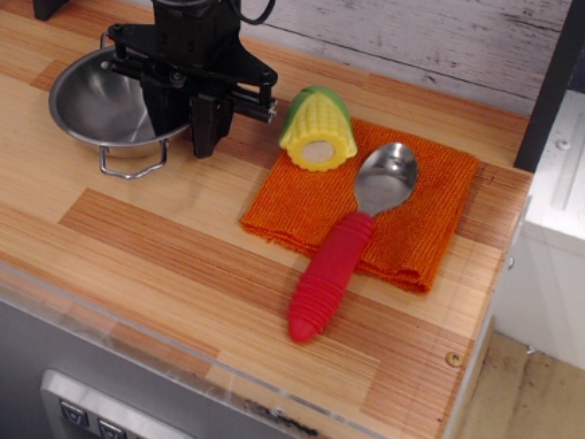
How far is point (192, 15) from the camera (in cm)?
40.7
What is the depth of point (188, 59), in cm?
42.9
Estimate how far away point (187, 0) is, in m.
0.40
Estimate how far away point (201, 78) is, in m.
0.45
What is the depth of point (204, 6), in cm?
40.1
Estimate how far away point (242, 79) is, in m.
0.42
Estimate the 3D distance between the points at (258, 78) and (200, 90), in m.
0.04
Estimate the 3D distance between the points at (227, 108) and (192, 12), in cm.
6.4
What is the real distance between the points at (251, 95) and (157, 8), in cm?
7.0
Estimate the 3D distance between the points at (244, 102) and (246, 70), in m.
0.02
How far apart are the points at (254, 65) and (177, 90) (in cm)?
5.1
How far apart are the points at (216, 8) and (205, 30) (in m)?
0.01
